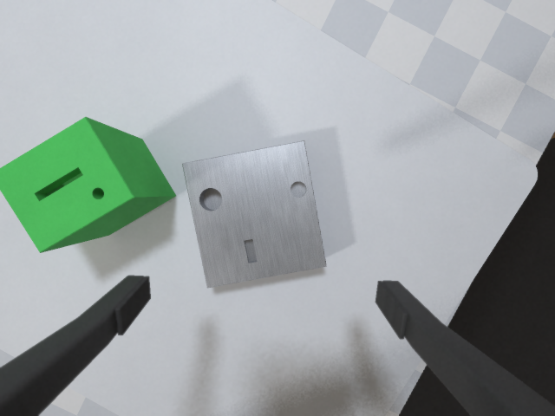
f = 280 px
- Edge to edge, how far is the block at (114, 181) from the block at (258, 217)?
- 1.8cm
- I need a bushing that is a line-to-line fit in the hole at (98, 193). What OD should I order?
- 0.7cm
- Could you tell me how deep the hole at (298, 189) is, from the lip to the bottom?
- 0.5cm
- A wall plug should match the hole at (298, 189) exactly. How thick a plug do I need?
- 1.3cm
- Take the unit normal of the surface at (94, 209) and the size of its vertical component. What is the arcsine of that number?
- 90°
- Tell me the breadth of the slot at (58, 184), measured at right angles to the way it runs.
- 0.6cm
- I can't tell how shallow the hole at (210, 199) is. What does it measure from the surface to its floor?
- 1.2cm
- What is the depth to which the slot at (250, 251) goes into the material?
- 0.5cm
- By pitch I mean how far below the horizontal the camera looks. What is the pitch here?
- 87°
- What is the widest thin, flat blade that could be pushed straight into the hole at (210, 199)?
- 1.8cm
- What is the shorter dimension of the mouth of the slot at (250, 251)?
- 0.7cm
